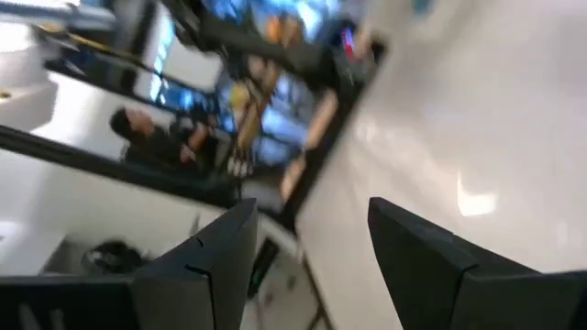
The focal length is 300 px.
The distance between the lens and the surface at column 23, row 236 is 13 feet.
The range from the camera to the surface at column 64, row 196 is 12 feet.
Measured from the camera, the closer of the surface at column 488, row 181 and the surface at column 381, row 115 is the surface at column 488, row 181.
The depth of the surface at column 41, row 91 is 12 feet.
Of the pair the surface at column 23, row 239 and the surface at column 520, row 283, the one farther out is the surface at column 23, row 239.
